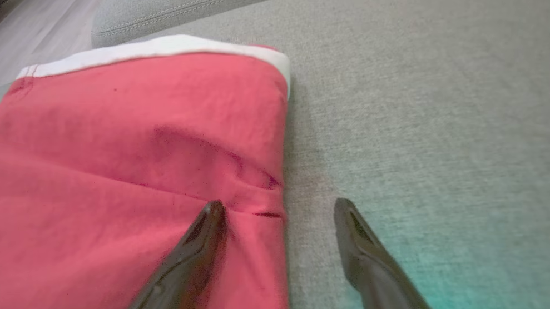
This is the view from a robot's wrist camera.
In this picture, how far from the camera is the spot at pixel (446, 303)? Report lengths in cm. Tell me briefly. About 7.7 centimeters.
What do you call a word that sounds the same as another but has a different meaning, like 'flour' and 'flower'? It is called a homophone.
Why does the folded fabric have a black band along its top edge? The band along its top edge is white, not black.
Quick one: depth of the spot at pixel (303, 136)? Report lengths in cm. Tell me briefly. Roughly 12.9 centimeters from the viewpoint.
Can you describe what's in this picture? A red piece of fabric with a white edge lies on a grey upholstered surface, with two dark gripper fingers reaching in from the bottom.
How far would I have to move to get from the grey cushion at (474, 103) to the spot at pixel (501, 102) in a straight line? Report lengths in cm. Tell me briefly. That's roughly 1.1 centimeters.
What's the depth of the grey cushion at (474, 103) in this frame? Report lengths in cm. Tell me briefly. The depth is 12.3 centimeters.
